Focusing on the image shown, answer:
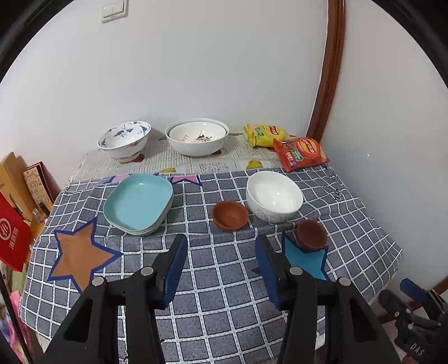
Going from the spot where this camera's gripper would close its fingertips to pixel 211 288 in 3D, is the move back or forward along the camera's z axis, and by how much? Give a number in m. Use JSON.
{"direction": "forward", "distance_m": 0.118}

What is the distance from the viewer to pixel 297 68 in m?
0.494

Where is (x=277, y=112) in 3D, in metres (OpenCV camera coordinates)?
(0.233, -0.338, 0.626)

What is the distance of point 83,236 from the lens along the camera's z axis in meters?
0.260

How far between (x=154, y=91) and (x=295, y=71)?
1.764ft

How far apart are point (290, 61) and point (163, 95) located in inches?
19.30

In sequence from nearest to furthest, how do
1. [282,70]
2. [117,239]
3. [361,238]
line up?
1. [117,239]
2. [361,238]
3. [282,70]

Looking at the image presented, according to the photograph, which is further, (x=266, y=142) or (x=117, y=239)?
(x=266, y=142)

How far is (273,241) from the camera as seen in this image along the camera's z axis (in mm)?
321

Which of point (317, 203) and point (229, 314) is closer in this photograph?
point (229, 314)

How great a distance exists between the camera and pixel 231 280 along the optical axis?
0.853 ft

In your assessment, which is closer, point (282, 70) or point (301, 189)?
point (301, 189)

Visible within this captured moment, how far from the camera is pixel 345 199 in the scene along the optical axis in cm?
39.7

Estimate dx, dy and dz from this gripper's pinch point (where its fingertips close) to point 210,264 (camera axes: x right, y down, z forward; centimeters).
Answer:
(-1.9, 8.5, 15.0)

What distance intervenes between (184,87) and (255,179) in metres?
0.400

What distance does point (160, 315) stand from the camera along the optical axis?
0.204m

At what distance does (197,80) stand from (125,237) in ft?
1.689

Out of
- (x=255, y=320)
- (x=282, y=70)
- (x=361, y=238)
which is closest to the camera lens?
(x=255, y=320)

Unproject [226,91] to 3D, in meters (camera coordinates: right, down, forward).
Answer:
(0.018, -0.364, 0.531)

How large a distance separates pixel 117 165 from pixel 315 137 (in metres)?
0.825

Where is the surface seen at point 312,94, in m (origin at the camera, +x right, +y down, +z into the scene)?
(0.399, -0.439, 0.584)

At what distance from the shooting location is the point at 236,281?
0.260 meters

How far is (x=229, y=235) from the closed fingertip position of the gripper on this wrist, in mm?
183

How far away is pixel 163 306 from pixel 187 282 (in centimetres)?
21.3

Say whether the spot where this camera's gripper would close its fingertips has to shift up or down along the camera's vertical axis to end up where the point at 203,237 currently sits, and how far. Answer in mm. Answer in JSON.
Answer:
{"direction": "down", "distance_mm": 42}

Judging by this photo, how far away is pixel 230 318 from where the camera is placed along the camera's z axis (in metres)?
0.215

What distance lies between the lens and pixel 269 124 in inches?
25.87
